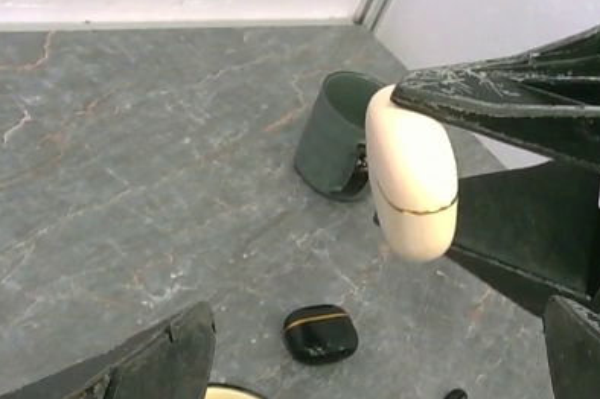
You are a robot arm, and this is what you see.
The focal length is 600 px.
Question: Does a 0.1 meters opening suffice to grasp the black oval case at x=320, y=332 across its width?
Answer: Yep.

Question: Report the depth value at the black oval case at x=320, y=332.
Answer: About 0.423 meters.

